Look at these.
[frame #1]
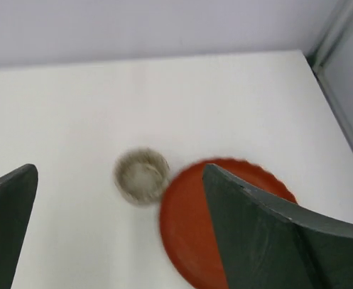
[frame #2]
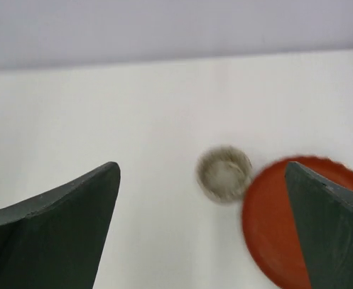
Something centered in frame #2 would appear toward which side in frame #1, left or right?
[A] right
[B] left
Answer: [B]
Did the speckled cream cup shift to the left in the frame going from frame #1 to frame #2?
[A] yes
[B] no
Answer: [B]
